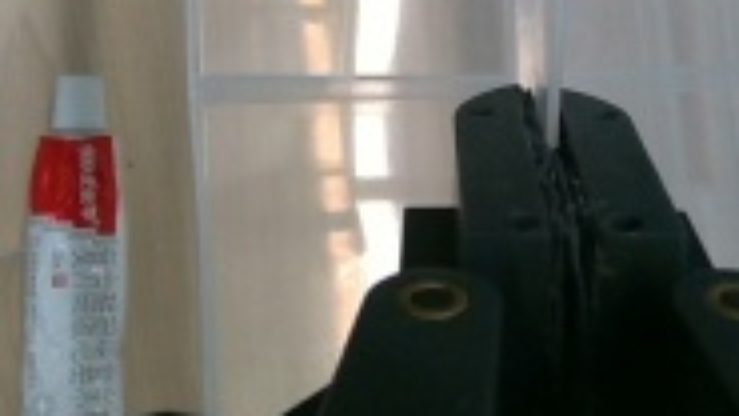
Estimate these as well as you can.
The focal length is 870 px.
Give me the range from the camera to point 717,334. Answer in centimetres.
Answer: 6.8 cm
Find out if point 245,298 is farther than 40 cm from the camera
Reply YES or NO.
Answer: NO
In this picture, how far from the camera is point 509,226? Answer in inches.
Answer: 3.3 in
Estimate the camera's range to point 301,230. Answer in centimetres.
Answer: 29.5 cm
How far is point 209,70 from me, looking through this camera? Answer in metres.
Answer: 0.289 m
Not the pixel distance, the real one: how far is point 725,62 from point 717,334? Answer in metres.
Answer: 0.267 m
